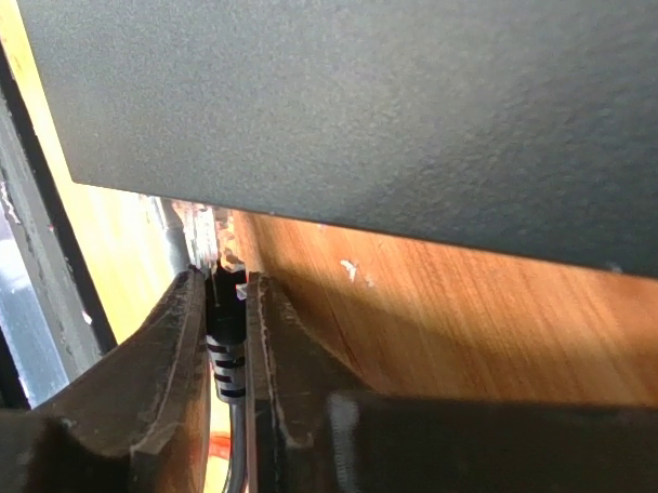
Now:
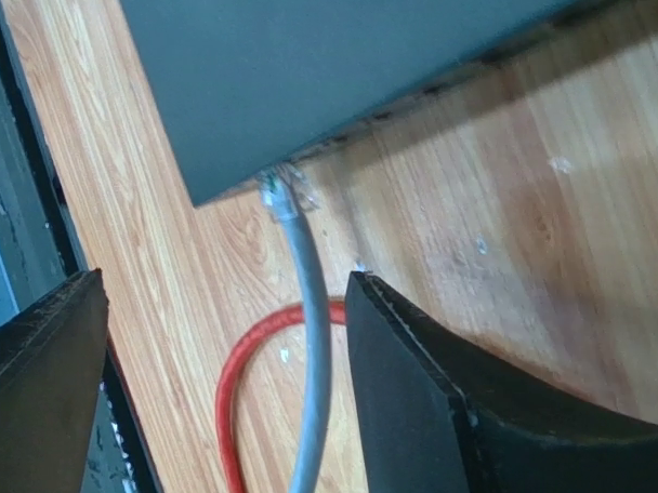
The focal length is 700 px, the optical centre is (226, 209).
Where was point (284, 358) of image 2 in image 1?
hidden
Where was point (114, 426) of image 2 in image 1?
hidden
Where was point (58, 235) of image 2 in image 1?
[64, 239]
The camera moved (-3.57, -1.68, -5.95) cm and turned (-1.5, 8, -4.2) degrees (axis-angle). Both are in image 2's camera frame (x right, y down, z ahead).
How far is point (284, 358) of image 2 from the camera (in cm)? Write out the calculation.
Match in image 1: hidden, so can't triangulate
Depth ~ 22.8 cm
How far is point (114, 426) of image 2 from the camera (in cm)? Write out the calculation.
Match in image 1: hidden, so can't triangulate
Depth ~ 39.6 cm
